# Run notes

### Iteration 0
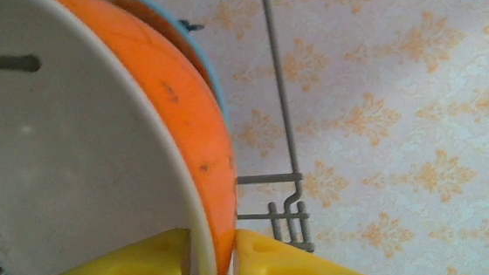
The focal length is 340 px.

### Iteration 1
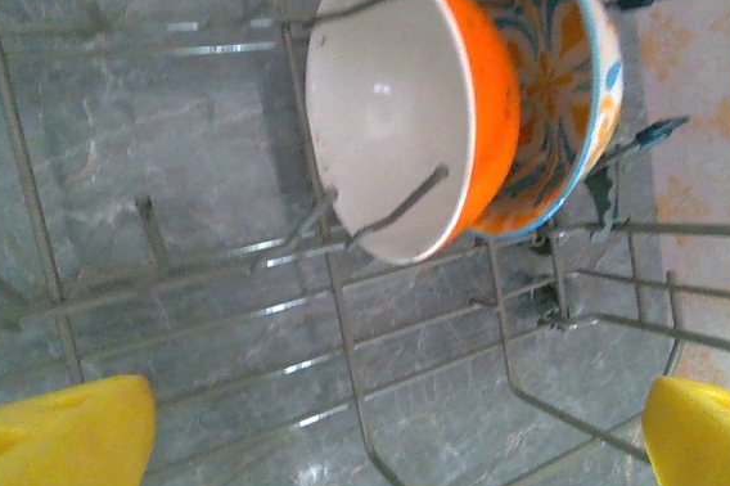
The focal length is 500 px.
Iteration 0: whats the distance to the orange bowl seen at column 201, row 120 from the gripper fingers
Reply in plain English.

I estimate 3.8 cm.

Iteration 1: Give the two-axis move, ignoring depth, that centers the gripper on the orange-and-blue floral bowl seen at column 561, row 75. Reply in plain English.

7.2 cm to the right and 3.0 cm up.

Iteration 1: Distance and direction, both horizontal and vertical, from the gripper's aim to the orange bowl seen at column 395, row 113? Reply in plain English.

Shift 0.3 cm to the left and 1.1 cm up.

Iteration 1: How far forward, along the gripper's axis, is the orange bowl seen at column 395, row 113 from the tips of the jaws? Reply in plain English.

16.3 cm from the fingertips.

